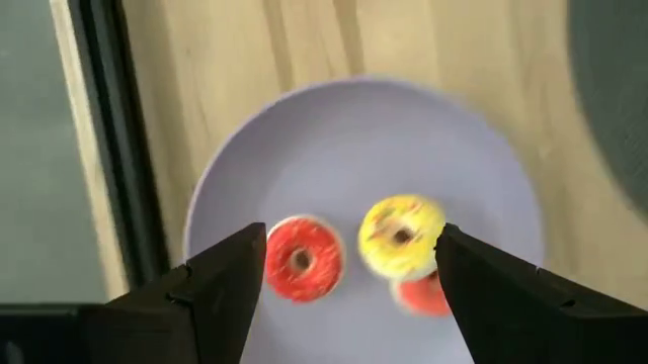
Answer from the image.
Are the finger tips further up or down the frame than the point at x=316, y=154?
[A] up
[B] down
[B]

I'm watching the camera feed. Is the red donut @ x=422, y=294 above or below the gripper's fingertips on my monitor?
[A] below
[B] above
[A]

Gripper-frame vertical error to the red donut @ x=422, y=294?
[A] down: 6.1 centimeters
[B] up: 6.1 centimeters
[A]

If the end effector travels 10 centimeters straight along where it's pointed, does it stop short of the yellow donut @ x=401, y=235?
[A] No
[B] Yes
[A]

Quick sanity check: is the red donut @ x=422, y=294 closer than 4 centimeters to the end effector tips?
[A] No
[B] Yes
[A]

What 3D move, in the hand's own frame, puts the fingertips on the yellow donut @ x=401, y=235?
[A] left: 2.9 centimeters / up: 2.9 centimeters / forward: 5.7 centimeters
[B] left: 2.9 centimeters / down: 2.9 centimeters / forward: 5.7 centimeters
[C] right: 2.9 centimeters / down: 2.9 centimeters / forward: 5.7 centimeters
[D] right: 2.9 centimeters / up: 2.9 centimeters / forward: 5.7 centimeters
[C]

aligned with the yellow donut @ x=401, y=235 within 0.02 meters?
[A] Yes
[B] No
[B]

